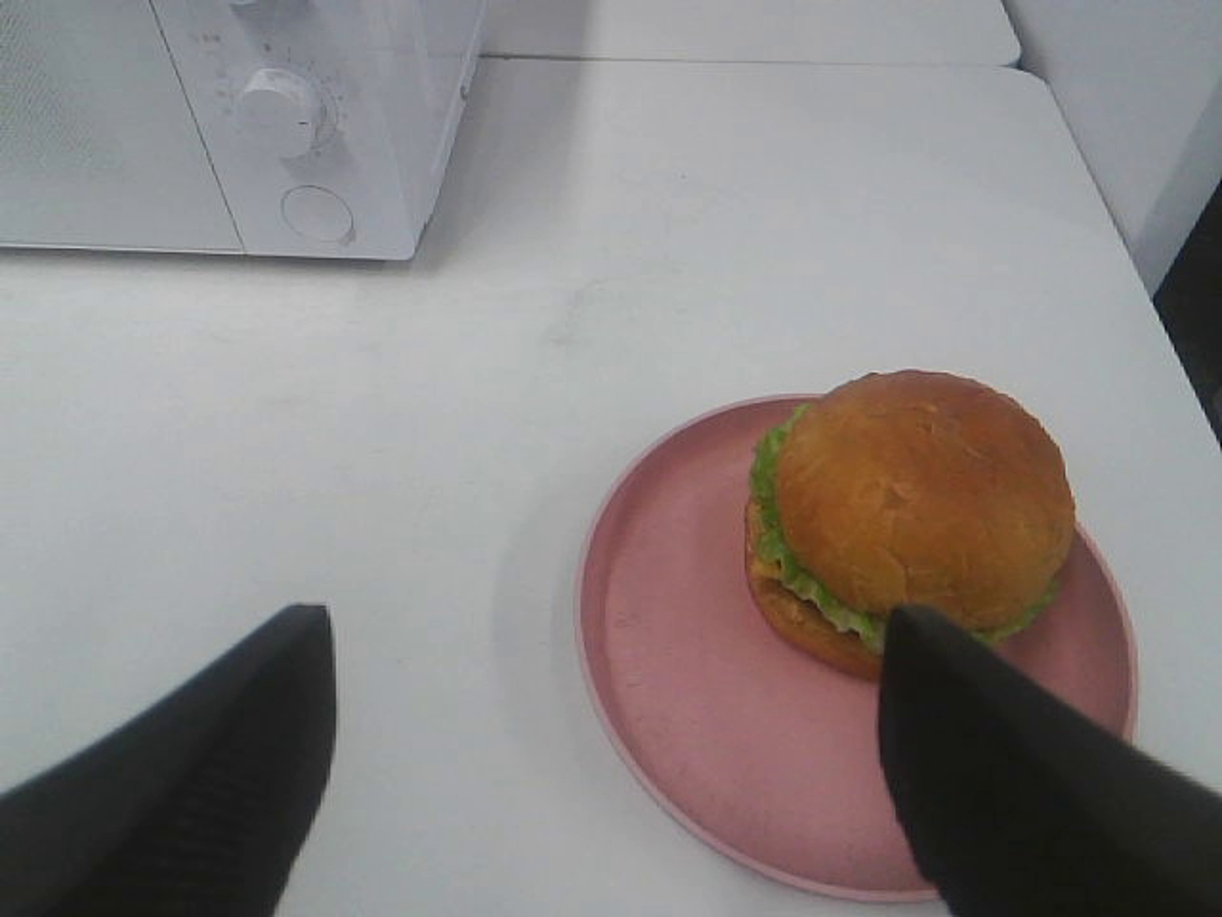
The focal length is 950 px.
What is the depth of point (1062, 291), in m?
0.53
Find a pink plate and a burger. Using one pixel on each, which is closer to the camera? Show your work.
Pink plate: at (669, 633), depth ≈ 38.7 cm
Burger: at (917, 501), depth ≈ 32.0 cm
Depths: 32.0 < 38.7
Answer: burger
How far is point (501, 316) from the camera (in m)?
0.52
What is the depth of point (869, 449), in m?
0.33
